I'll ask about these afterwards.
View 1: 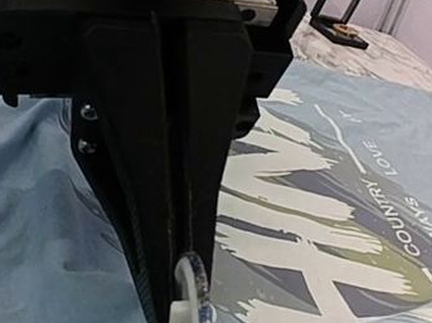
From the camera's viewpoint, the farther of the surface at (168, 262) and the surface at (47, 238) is the surface at (47, 238).
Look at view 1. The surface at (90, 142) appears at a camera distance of 14 cm.
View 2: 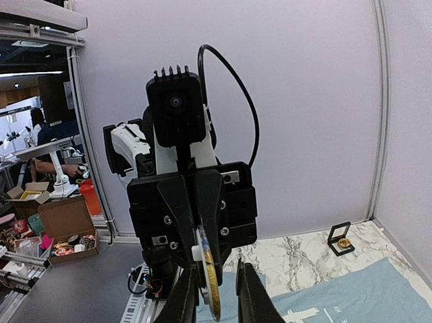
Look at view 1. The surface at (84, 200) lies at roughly 20 cm from the camera.
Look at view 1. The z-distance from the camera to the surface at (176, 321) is 9 cm.
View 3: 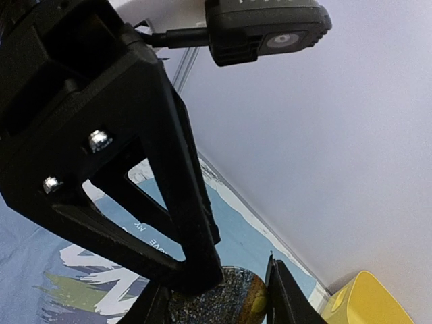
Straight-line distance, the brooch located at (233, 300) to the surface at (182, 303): 2 cm.
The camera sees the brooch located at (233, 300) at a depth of 8 cm.
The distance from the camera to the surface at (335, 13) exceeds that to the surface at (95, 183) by 29 cm.
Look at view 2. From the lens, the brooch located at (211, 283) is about 8 cm away.
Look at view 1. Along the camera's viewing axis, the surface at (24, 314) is 15 cm out.
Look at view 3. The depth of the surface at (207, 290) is 8 cm.
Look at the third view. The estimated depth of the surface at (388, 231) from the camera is 40 cm.
